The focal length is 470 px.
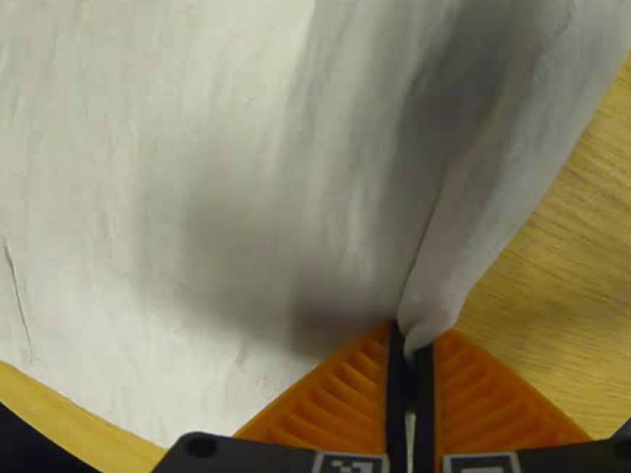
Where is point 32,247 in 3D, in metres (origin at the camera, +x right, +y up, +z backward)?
(-0.122, -0.013, -0.174)

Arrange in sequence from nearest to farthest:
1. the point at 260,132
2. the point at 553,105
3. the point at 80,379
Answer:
1. the point at 553,105
2. the point at 260,132
3. the point at 80,379

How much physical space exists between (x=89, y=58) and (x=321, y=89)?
0.089 m

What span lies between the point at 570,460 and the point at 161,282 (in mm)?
138

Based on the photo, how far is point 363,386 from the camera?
116 millimetres

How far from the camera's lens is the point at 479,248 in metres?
0.130

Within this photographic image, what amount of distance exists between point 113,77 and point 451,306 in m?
0.140

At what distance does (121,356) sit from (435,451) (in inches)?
5.49

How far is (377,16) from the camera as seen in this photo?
0.117 m

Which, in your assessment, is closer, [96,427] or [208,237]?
[208,237]

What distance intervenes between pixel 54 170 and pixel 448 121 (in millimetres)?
145

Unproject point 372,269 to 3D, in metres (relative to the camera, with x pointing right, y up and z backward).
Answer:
(0.017, -0.012, -0.143)

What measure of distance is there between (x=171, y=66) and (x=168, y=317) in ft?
0.323

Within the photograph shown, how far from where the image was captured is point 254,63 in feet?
0.426

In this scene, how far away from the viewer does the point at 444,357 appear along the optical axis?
0.124 m

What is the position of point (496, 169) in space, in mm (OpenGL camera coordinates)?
(51, 21, -122)

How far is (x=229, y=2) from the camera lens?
12.5 centimetres

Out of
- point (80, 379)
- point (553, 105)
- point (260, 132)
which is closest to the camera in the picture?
point (553, 105)

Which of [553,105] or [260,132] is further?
[260,132]

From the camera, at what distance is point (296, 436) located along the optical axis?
98mm

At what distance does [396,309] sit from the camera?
146 millimetres

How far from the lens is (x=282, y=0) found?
0.122 metres
